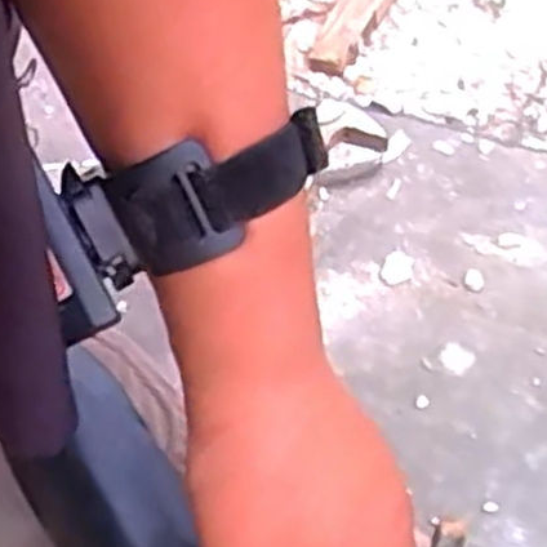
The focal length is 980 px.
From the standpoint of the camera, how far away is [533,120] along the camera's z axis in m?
0.652

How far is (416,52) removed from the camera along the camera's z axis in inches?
27.56

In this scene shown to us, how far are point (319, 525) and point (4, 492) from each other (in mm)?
256

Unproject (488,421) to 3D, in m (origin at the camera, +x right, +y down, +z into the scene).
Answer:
(0.113, 0.078, 0.512)

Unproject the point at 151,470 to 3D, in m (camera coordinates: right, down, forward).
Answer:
(-0.053, 0.085, 0.428)

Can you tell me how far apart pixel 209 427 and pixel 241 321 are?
0.137ft

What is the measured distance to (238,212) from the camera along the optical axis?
0.299 meters

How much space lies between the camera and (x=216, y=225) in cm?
29.9

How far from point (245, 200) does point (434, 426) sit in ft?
0.843

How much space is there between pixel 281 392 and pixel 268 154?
0.250 ft

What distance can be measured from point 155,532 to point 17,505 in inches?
5.55

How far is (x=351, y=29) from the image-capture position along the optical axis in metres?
0.714

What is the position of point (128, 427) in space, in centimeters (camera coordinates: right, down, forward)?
(-6.5, 6.9, 44.2)

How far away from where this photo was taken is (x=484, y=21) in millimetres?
714

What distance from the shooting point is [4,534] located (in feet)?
1.687

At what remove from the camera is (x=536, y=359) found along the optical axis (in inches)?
20.83

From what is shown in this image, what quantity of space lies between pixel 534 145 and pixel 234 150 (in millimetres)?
389

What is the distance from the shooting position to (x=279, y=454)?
31.8 cm
